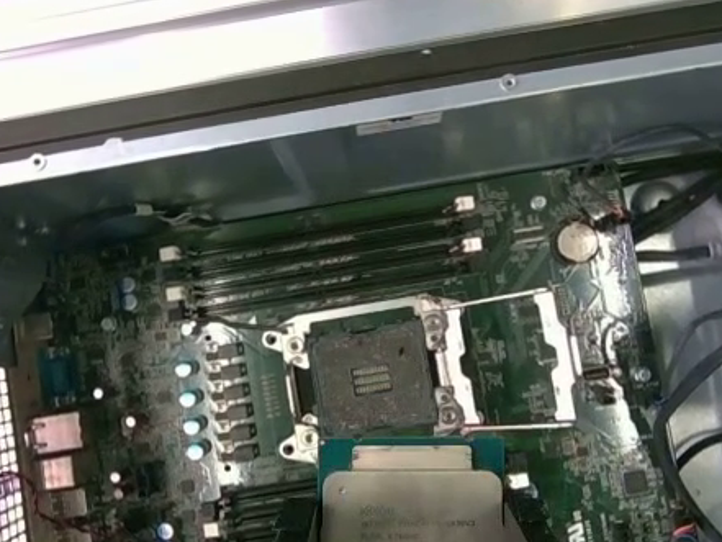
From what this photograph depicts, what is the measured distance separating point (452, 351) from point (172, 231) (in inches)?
6.02

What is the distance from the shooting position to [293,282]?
0.33m

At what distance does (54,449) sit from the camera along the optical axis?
0.988 feet

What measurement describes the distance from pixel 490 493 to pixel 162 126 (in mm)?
133

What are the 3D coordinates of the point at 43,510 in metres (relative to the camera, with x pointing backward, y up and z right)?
(-0.304, -0.112, -0.149)

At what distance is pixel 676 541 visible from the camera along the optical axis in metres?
0.31

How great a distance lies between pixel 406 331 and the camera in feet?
1.07

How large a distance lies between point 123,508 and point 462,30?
0.31 m

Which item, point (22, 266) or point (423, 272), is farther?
point (423, 272)

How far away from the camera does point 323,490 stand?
6.06 inches

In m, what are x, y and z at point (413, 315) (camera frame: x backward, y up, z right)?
(-0.327, -0.022, 0.026)

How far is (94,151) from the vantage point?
18.9cm

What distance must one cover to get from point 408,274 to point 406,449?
175 mm

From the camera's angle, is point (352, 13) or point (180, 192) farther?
point (352, 13)

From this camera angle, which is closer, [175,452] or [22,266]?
[22,266]

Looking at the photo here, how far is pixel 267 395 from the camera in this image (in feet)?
1.07

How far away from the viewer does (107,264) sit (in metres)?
0.34
